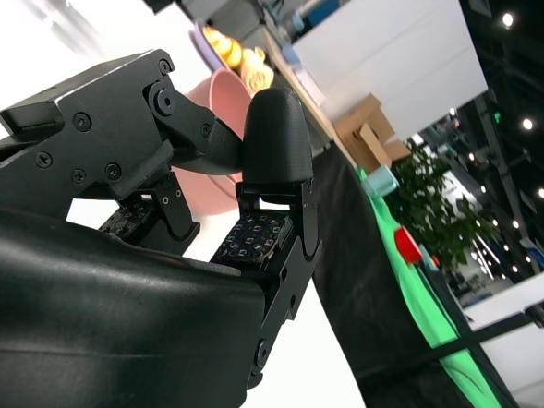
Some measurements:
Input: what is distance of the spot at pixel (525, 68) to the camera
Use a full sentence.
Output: The spot at pixel (525, 68) is at a depth of 3.60 m.
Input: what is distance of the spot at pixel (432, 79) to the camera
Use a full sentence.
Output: The spot at pixel (432, 79) is at a depth of 2.31 m.
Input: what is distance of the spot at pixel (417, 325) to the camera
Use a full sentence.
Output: The spot at pixel (417, 325) is at a depth of 0.80 m.
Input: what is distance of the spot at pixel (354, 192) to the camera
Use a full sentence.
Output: The spot at pixel (354, 192) is at a depth of 1.06 m.
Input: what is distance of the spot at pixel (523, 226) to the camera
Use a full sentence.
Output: The spot at pixel (523, 226) is at a depth of 4.53 m.
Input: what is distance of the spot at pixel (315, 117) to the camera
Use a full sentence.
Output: The spot at pixel (315, 117) is at a depth of 1.96 m.
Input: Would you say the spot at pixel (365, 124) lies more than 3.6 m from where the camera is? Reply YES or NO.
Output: NO
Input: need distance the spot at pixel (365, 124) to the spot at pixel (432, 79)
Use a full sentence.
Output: The estimated distance from the spot at pixel (432, 79) to the spot at pixel (365, 124) is 0.60 m.
